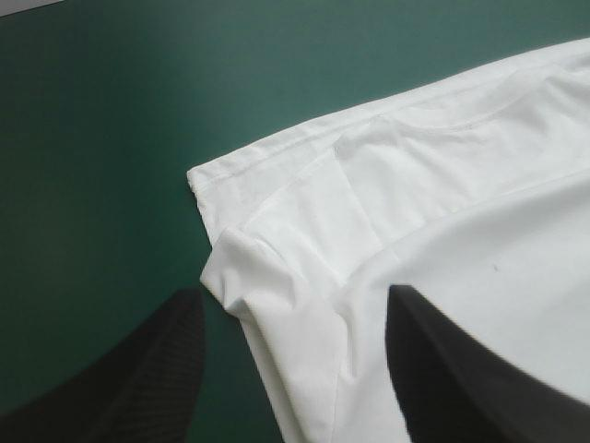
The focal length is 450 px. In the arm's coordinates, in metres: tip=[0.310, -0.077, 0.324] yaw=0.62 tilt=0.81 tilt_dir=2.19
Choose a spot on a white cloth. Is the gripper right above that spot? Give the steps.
White cloth: pixel (445, 188)
Where the gripper would land: (297, 379)
Error right in the image ≈ 0.138 m
Error up in the image ≈ 0.157 m
Image right, in the arm's axes = (cos(yaw), sin(yaw)) = (cos(0.62), sin(0.62)) = (0.814, 0.581)
Image up, in the arm's axes = (-sin(yaw), cos(yaw)) = (-0.581, 0.814)
Move = error right · image right + error up · image up = 0.138 · (0.814, 0.581) + 0.157 · (-0.581, 0.814) = (0.021, 0.208) m
Goal = tip + move = (0.310, -0.077) + (0.021, 0.208) = (0.331, 0.131) m
Distance to move = √(0.021² + 0.208²) = 0.209 m
Lined up (within 0.02 m)? 0.209 ≥ 0.02, so no
